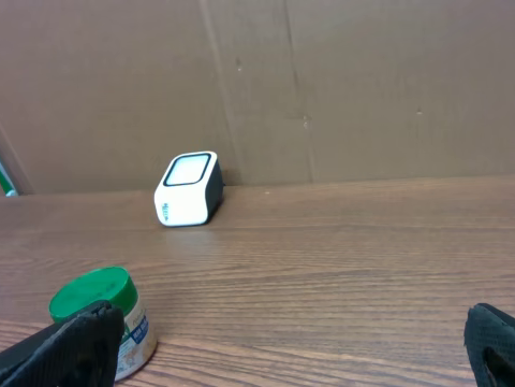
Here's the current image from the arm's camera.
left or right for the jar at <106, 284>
left
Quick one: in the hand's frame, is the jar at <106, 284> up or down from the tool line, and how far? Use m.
0.134 m down
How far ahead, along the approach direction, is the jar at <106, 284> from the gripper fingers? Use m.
about 0.176 m
